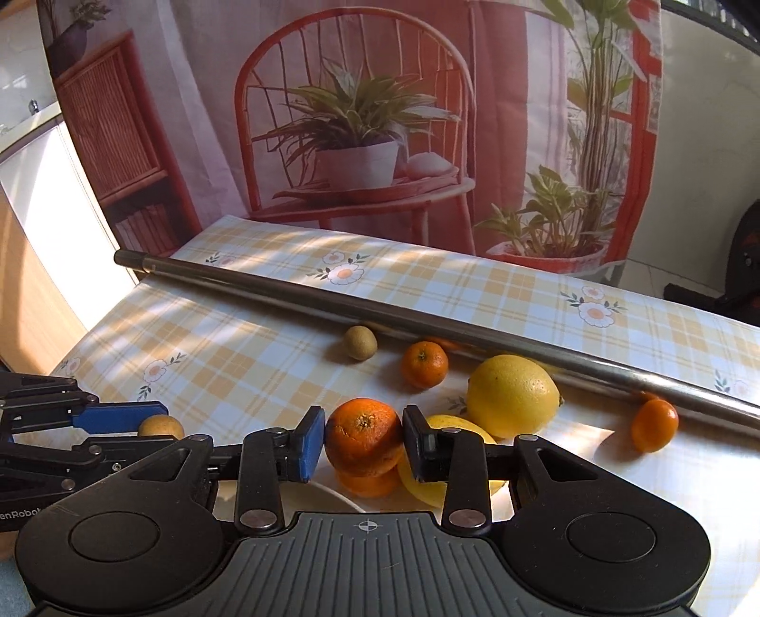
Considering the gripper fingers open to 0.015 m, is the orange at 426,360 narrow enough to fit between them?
No.
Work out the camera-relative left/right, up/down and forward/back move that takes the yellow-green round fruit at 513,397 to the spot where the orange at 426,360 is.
0.044 m left / 0.018 m up / 0.055 m forward.
